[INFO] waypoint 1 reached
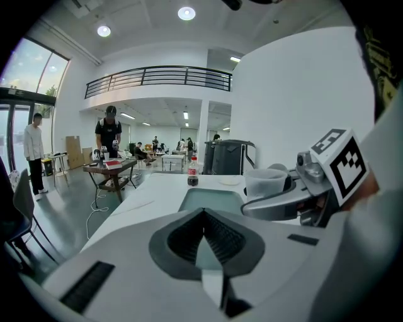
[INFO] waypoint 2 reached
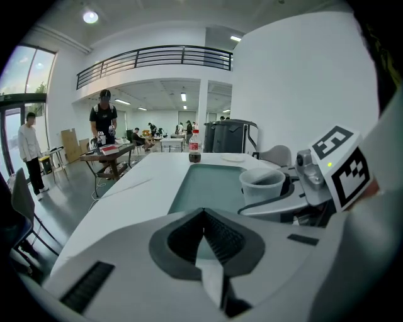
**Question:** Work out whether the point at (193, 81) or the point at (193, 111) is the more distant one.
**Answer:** the point at (193, 111)

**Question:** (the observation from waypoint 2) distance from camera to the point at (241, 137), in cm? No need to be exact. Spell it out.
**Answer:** one hundred thirty-one centimetres

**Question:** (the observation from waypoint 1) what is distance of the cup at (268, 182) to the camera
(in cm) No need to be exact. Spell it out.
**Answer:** twelve centimetres

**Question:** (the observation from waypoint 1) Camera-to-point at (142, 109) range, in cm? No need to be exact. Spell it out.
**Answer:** three hundred seventy-two centimetres

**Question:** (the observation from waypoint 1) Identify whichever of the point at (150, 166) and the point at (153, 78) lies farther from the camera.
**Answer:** the point at (150, 166)

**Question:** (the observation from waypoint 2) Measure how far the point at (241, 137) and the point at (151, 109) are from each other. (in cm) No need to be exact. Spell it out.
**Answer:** five hundred thirty-four centimetres

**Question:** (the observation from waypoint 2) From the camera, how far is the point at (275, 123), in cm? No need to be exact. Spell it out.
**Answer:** one hundred eighteen centimetres

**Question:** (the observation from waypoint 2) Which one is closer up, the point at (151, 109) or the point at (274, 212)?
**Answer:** the point at (274, 212)

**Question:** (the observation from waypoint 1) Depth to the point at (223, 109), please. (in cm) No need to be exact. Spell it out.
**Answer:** three hundred thirty-six centimetres

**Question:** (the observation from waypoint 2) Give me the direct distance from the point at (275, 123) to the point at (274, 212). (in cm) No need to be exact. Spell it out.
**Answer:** one hundred sixty-four centimetres

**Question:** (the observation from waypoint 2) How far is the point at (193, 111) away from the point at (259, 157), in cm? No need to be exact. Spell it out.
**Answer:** four hundred forty-six centimetres

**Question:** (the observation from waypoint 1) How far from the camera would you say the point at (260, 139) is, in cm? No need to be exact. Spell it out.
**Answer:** one hundred fifty-five centimetres

